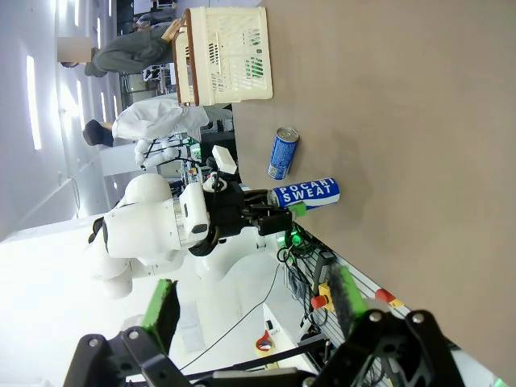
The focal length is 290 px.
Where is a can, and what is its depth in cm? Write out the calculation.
Location: (285, 141)
Opposite edges: (271, 150), (293, 156)
Size in the image = √((293 - 271)² + (156 - 150)²) = 23 px
Actual size ≈ 5.1 cm
Distance from the camera = focal length · actual size / size in the image = 290 · 5.1 / 23 = 64.3 cm
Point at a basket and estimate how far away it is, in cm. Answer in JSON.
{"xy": [219, 43], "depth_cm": 62.9}
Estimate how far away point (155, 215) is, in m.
0.431
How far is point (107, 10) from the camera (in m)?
5.136
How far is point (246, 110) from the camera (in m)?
0.952
